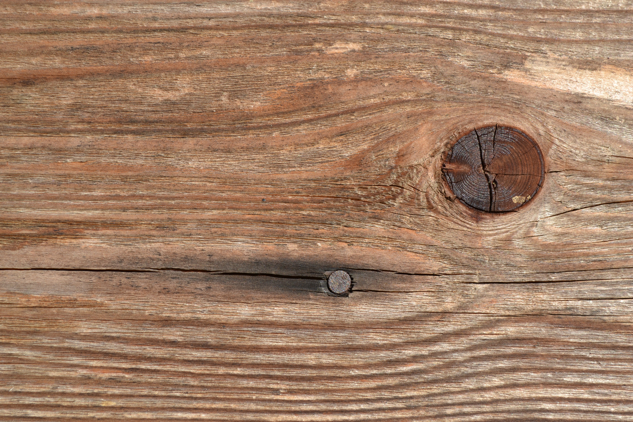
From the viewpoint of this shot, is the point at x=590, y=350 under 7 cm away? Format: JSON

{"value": false}

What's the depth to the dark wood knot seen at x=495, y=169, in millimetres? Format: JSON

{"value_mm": 133}

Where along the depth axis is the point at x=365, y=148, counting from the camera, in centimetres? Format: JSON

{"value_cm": 13.7}

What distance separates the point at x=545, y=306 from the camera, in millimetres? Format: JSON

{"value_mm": 139}

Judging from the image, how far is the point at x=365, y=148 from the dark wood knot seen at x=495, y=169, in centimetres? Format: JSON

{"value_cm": 3.6}

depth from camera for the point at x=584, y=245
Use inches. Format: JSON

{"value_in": 5.5}

